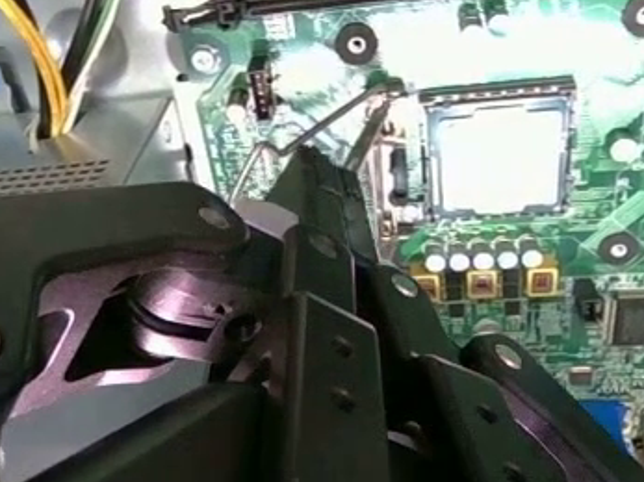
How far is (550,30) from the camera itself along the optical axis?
0.655 feet

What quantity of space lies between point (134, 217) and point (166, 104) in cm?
12.9

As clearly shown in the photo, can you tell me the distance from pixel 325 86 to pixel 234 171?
0.134ft

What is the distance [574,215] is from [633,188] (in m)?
0.018

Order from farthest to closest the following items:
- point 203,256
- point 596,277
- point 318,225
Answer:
point 596,277, point 318,225, point 203,256

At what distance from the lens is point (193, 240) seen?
0.341 feet

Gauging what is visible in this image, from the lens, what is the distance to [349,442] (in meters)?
0.078

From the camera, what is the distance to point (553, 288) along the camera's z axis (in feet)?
0.782

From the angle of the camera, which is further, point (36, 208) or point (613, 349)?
point (613, 349)

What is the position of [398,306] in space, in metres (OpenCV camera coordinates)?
(0.012, 0.011, 0.121)

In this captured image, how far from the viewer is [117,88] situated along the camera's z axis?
0.741 ft

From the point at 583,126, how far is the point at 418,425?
0.141 m

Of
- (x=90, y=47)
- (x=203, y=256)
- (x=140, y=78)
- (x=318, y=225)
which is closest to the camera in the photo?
(x=203, y=256)

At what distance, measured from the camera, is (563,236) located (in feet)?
0.778

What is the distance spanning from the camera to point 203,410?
0.081 meters

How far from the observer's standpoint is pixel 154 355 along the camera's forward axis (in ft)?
0.355

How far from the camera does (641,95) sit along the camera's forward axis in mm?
209

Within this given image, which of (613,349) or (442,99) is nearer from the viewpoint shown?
(442,99)

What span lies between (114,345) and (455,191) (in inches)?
5.54

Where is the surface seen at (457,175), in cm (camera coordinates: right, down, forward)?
(4.0, -2.0, 22.1)

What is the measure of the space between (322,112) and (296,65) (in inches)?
0.63

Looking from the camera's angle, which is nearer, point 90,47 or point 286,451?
point 286,451

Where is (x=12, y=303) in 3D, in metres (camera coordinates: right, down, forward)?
(-0.033, 0.007, 0.075)
